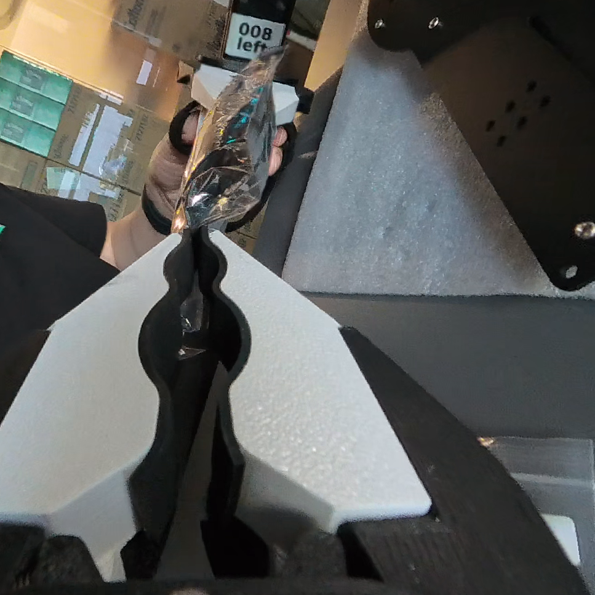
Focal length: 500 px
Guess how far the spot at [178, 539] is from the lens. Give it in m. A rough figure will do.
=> Around 0.33 meters.
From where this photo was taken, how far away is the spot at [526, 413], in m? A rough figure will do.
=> Around 0.16 meters.
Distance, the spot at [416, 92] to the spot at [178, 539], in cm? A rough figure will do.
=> Around 30 centimeters.
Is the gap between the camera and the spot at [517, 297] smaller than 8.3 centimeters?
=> No.
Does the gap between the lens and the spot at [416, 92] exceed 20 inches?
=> No.
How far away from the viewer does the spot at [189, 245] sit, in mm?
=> Around 122 millimeters.
